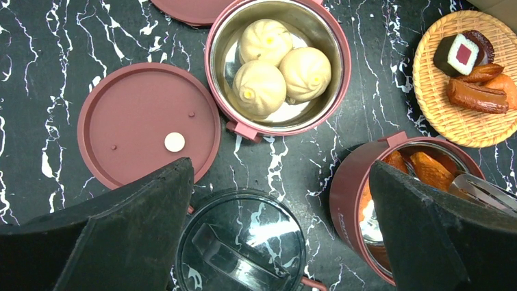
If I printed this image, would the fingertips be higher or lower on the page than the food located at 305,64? Lower.
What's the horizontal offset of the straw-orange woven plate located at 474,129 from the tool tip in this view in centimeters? 24.9 right
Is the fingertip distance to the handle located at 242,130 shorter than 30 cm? Yes.
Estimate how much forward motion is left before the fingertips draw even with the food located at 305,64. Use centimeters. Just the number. 16.3
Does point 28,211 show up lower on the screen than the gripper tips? Yes.
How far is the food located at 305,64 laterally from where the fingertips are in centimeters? 2.3 right
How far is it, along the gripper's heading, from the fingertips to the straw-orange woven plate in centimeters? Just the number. 16.3
